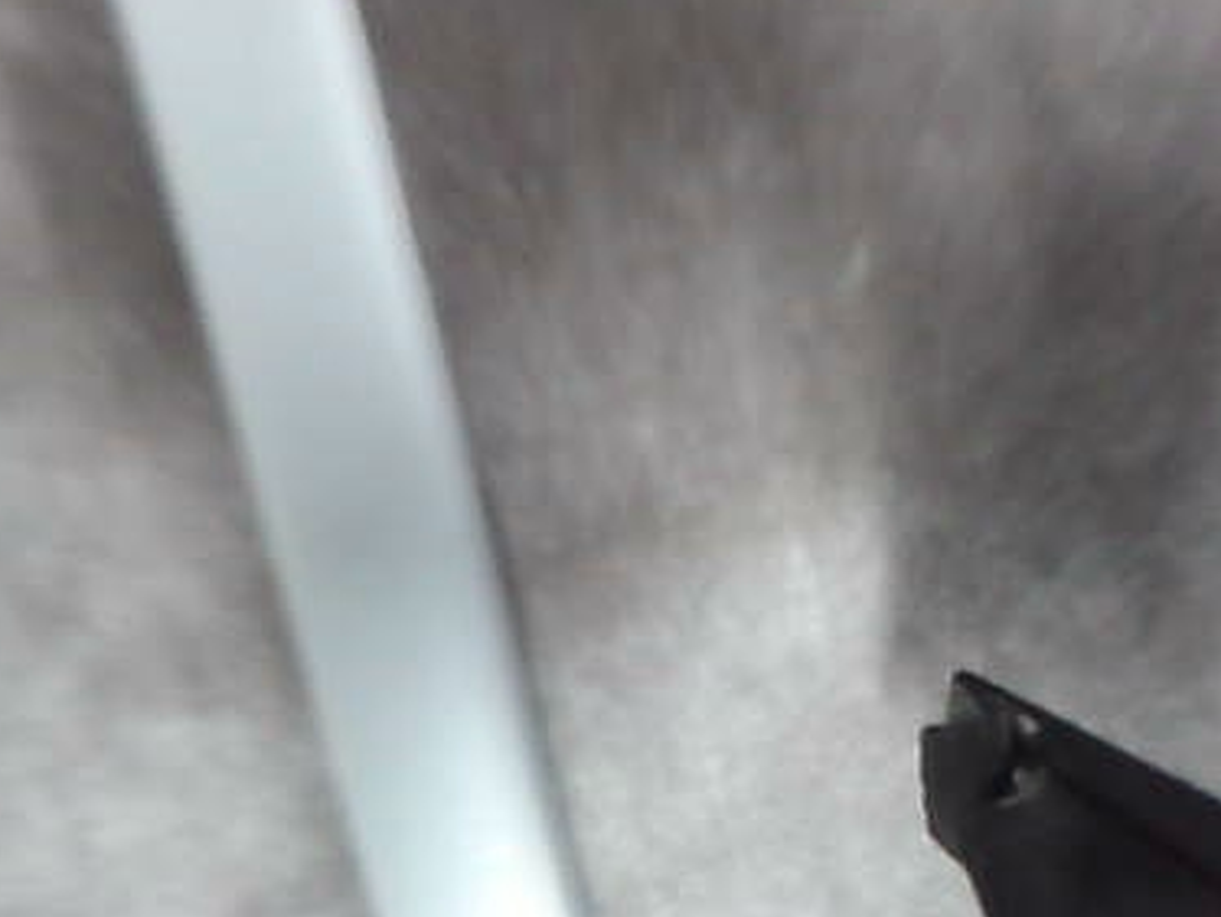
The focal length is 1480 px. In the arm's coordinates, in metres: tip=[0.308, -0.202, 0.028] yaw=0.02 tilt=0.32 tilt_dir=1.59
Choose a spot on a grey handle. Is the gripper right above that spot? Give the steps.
Grey handle: pixel (321, 393)
Going straight down, the gripper lands at: (442, 697)
Offset right in the picture ≈ -0.010 m
Offset up in the picture ≈ 0.030 m
Picture right, in the arm's axes = (cos(yaw), sin(yaw)) = (cos(0.02), sin(0.02)) = (1.000, 0.020)
Picture up, in the arm's axes = (-sin(yaw), cos(yaw)) = (-0.020, 1.000)
Move = offset right * picture right + offset up * picture up = -0.010 * (1.000, 0.020) + 0.030 * (-0.020, 1.000) = (-0.011, 0.030) m
Goal = tip + move = (0.308, -0.202) + (-0.011, 0.030) = (0.297, -0.172) m
Length of the move = sqrt((-0.011)^2 + 0.030^2) = 0.032 m
Lined up (within 0.02 m)? 0.032 >= 0.02, so no
